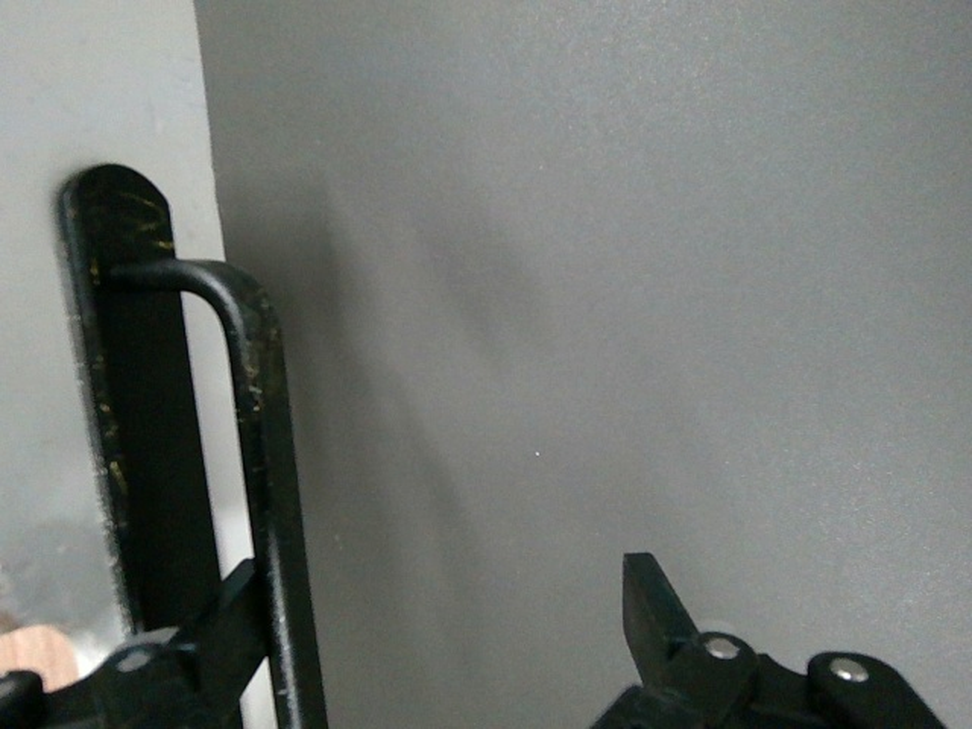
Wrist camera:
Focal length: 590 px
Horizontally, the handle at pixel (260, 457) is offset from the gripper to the left.
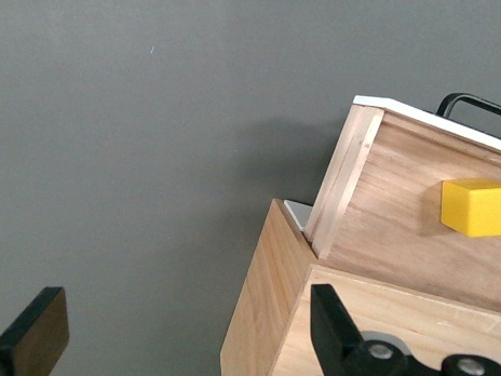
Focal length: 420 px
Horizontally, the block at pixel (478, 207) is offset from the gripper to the right.
